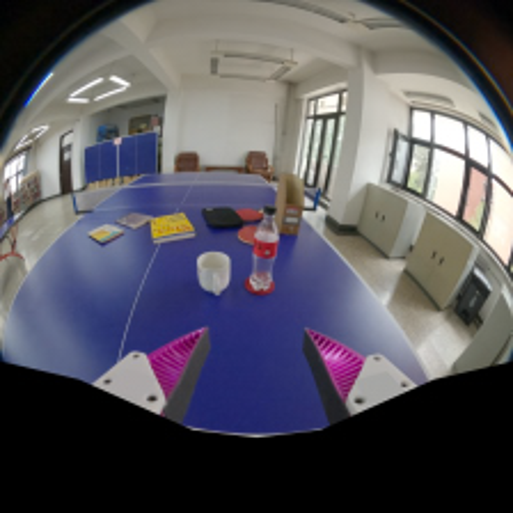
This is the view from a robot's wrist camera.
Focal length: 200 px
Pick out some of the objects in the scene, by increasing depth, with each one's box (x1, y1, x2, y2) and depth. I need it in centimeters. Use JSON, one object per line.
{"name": "clear plastic bottle", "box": [250, 206, 279, 291], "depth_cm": 48.8}
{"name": "white mug", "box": [197, 252, 231, 295], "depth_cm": 58.7}
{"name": "small colorful book", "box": [89, 224, 124, 243], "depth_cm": 77.3}
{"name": "small colorful book", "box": [151, 213, 195, 243], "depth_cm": 83.5}
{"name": "cardboard box", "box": [275, 174, 305, 236], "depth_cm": 86.9}
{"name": "small colorful book", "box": [117, 213, 153, 229], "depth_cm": 90.0}
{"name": "black pouch", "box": [202, 206, 243, 227], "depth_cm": 100.8}
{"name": "red table tennis paddle", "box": [236, 208, 263, 222], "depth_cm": 108.4}
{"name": "beige metal cabinet", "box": [357, 183, 424, 259], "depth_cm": 244.5}
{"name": "brown armchair", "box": [174, 151, 199, 172], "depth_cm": 522.9}
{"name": "brown armchair", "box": [245, 151, 275, 181], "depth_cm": 580.8}

